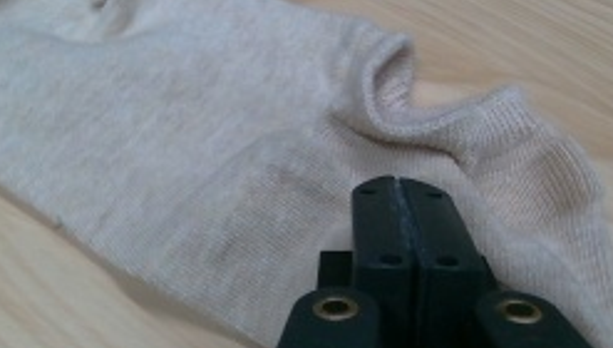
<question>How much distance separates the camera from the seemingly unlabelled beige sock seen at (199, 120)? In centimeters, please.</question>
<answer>11.3 cm from the camera.</answer>
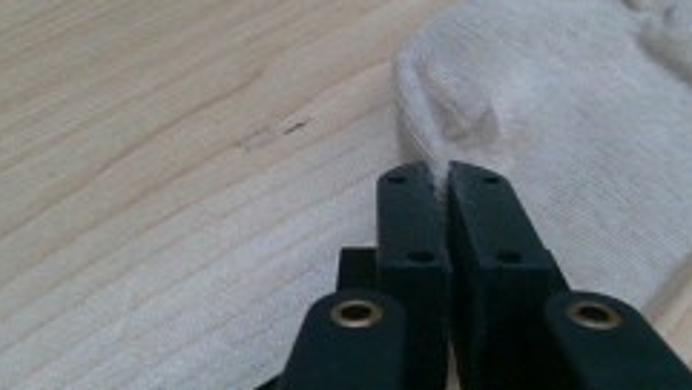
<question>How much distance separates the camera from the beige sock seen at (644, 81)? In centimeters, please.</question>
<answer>15.4 cm from the camera.</answer>
